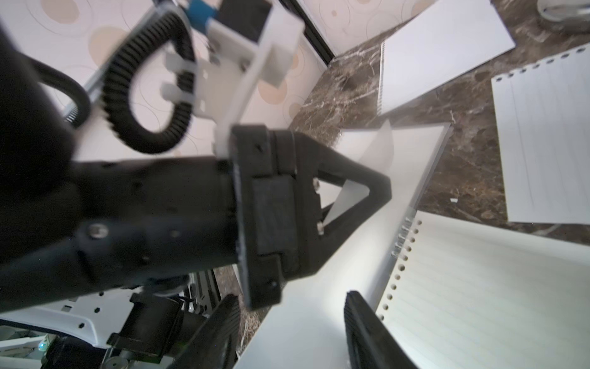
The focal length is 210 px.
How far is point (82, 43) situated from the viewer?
0.456m

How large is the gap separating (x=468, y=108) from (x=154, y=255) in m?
0.339

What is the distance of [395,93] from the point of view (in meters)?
0.374

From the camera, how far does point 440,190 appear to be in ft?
0.762

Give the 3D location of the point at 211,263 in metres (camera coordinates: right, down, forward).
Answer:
(-0.038, 0.033, 0.095)

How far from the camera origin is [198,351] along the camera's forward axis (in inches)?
2.45

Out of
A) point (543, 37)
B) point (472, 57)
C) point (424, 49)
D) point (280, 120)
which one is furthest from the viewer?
point (280, 120)

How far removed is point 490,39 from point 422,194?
0.764 ft

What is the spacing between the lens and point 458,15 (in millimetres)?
361

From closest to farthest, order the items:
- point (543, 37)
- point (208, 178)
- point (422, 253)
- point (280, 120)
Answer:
point (208, 178) → point (422, 253) → point (543, 37) → point (280, 120)

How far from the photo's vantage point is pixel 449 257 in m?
0.193

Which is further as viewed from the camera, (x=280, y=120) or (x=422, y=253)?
(x=280, y=120)

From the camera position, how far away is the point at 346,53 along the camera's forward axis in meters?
0.649

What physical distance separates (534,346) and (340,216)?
150 millimetres

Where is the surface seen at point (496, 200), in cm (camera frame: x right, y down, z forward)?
(18.1, 1.4, 19.3)

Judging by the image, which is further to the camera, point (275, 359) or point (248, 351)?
point (248, 351)

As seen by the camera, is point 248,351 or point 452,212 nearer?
point 452,212

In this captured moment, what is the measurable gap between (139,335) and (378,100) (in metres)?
0.520

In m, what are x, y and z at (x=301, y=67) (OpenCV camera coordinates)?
(0.023, -0.377, 0.728)

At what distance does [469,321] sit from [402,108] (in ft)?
0.923

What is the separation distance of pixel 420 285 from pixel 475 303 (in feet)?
0.129

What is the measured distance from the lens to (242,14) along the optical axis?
106 millimetres

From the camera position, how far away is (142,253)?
8.2 centimetres
